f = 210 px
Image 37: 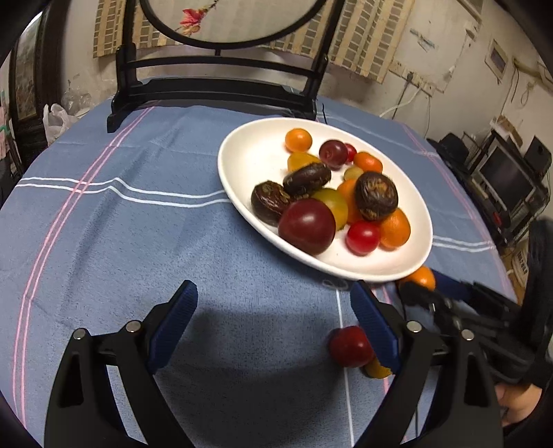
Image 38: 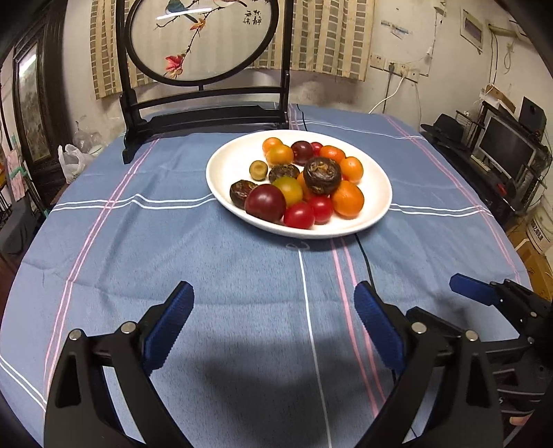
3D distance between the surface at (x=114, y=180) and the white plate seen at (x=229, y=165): 8.8 inches
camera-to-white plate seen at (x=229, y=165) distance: 12.0 inches
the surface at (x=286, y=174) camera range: 10.6 inches
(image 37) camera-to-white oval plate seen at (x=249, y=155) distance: 9.3 inches
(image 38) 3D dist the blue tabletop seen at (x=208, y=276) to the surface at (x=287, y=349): 4.0 inches
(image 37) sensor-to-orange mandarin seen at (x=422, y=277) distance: 6.1 inches
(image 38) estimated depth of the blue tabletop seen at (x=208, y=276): 7.7 inches
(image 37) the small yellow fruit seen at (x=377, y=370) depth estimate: 4.4 inches
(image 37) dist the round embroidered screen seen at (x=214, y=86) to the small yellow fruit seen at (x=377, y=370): 16.9 inches
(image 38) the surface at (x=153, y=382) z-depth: 4.7 inches
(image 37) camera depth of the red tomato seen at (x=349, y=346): 4.5 inches
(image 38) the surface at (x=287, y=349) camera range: 6.0 inches
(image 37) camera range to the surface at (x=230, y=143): 8.3 inches
